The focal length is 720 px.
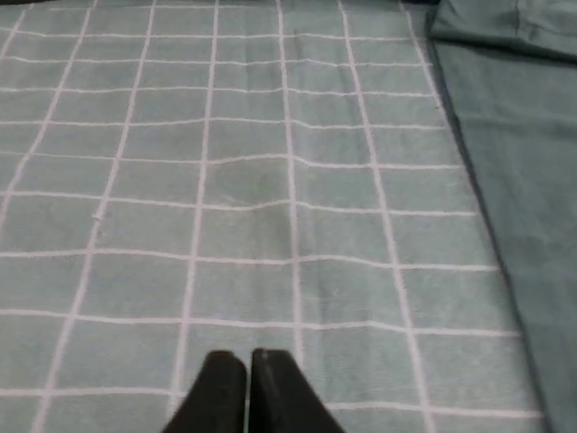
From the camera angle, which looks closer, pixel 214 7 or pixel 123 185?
pixel 123 185

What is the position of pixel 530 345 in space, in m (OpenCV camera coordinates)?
(0.098, 0.052, 0.300)

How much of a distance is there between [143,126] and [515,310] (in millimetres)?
223

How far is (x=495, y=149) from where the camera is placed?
410 mm

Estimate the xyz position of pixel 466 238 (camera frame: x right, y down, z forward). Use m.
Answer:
(0.084, 0.010, 0.350)

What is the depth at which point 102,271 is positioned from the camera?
313 millimetres

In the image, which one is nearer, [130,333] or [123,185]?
[130,333]

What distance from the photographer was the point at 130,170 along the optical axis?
1.227 ft

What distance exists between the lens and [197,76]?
0.460 meters

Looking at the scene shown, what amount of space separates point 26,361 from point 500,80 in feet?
1.108

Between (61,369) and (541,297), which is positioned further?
(541,297)

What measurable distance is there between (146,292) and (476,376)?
0.138 meters

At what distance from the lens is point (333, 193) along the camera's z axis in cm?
37.1

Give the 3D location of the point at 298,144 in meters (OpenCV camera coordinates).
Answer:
(0.005, -0.040, 0.404)

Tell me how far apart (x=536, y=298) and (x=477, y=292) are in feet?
0.081

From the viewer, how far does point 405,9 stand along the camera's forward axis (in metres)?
0.559

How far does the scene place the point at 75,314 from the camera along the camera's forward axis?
0.956ft

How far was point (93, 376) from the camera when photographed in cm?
26.8

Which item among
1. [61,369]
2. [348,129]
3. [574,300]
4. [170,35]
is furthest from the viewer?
[170,35]

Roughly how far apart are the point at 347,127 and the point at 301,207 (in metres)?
0.083

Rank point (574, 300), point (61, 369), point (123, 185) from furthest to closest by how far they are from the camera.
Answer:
point (123, 185) → point (574, 300) → point (61, 369)

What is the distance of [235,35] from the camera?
0.511m

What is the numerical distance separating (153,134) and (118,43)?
0.122 meters
